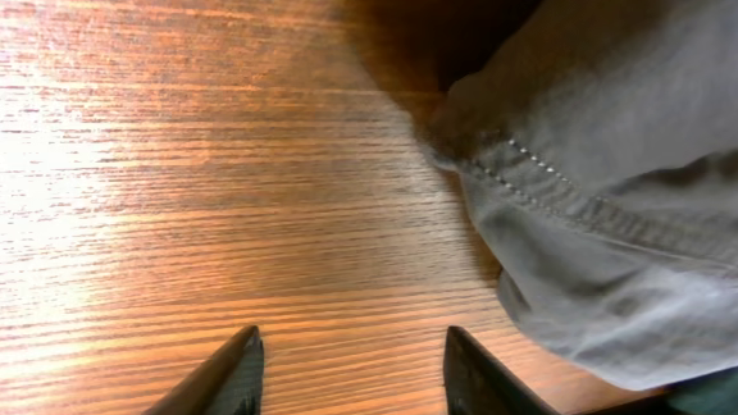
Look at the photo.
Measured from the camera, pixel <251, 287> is 12.8 centimeters away.
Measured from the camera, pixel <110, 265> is 10.7 centimeters away.
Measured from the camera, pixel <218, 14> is 7.5 centimeters away.
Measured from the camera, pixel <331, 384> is 18.8 centimeters away.
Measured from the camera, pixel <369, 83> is 9.4 centimeters away.
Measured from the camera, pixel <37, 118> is 7.8 centimeters away.
